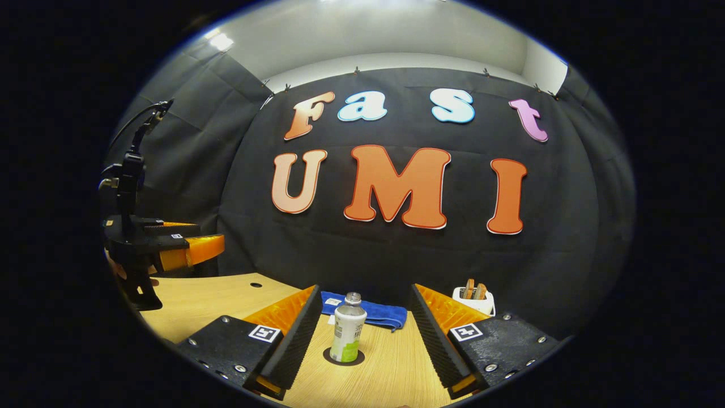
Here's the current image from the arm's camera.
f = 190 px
(1) How far from the camera would you say the surface at x=239, y=173 is?
A) 1533 millimeters
B) 826 millimeters
Solution: B)
(2) Estimate depth: the surface at x=382, y=231.
A) 1116 millimeters
B) 556 millimeters
C) 788 millimeters
D) 1583 millimeters
Solution: B)
(3) The surface at x=468, y=146 nearer to the lens than the surface at x=266, y=105?
A) Yes
B) No
Solution: A)
(4) Looking at this photo, is the surface at x=516, y=224 farther from the camera than the surface at x=350, y=122?
A) No
B) Yes
Solution: A)
(5) The surface at x=500, y=168 — depth?
A) 455 millimeters
B) 2096 millimeters
C) 977 millimeters
Solution: A)
